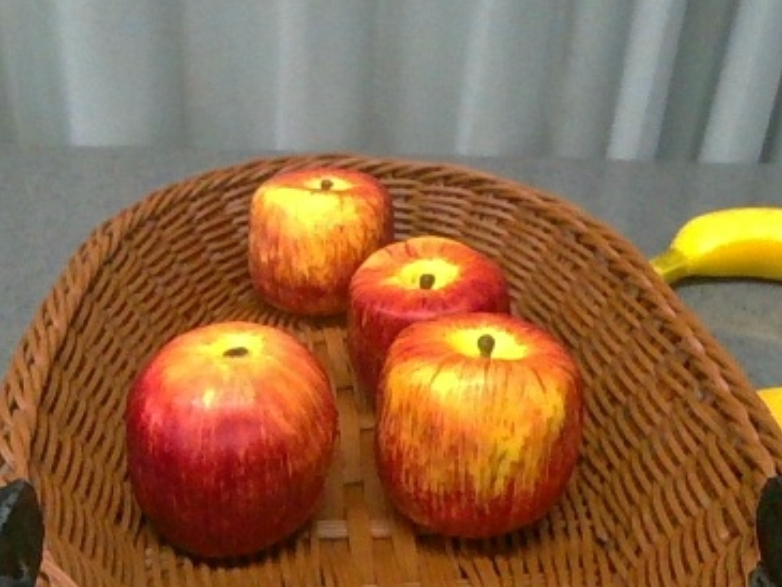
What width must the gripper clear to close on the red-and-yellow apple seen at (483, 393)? Roughly 6.4 cm.
